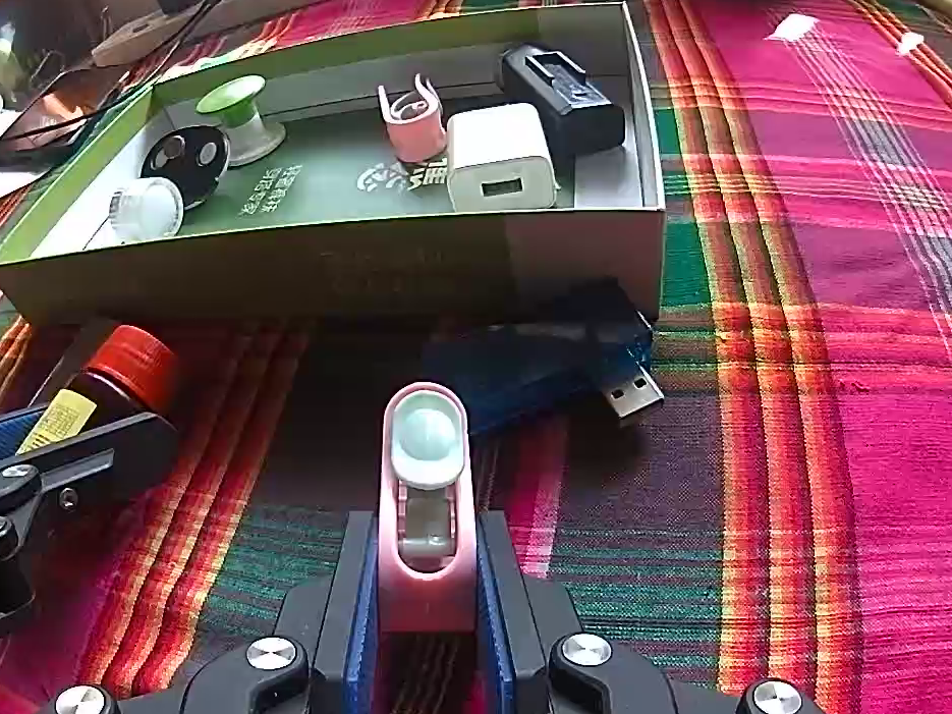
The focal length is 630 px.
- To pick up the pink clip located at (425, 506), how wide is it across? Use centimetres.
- About 1.8 centimetres.
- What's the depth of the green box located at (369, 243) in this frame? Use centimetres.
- About 15.8 centimetres.
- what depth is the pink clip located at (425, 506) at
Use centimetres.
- About 11.8 centimetres.
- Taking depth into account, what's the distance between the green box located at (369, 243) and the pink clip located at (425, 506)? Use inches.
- About 2.9 inches.
